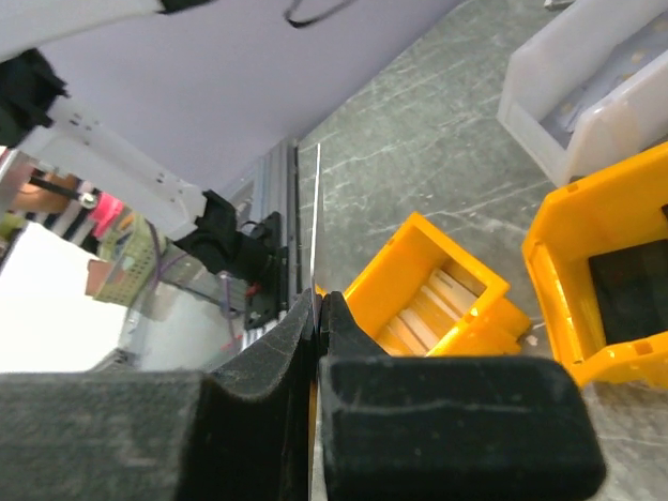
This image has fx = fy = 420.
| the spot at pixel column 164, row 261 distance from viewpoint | 100.6cm. |
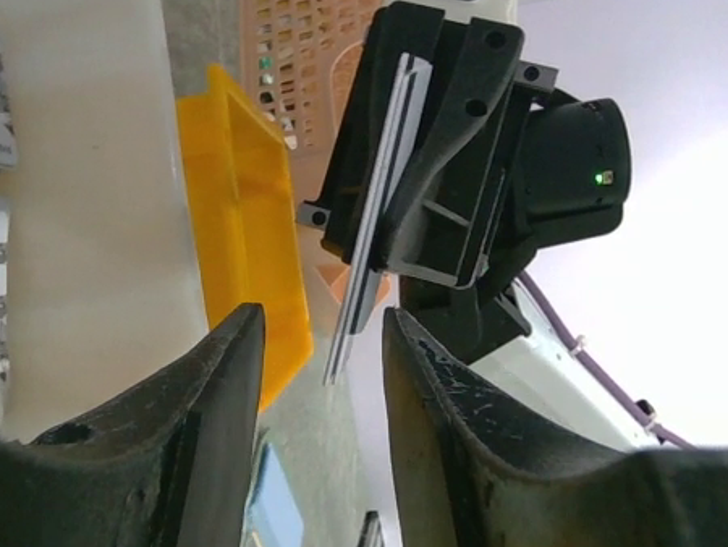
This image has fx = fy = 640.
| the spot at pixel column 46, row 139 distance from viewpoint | 21.9cm. |
